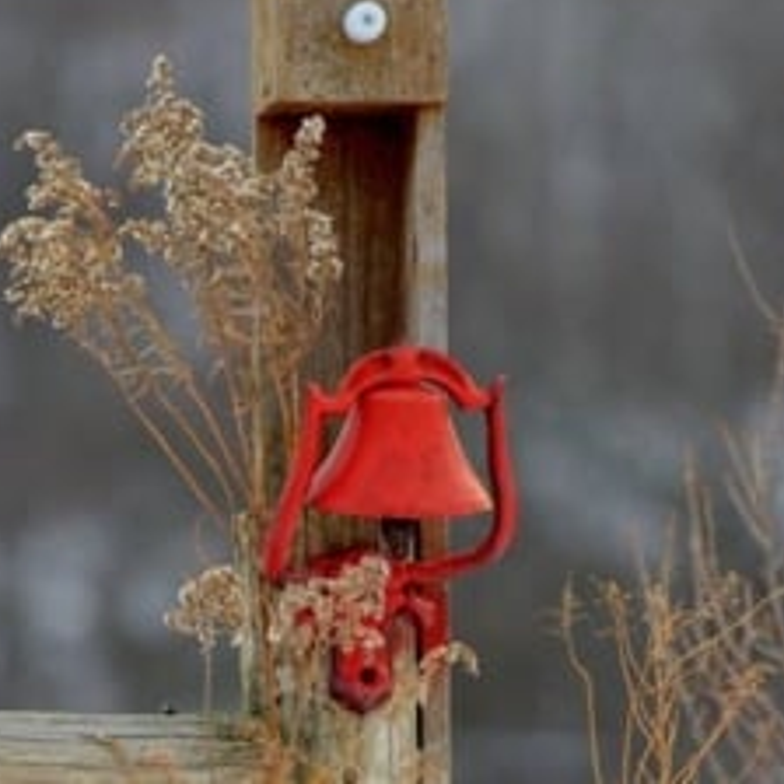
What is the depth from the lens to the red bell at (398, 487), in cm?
995.1
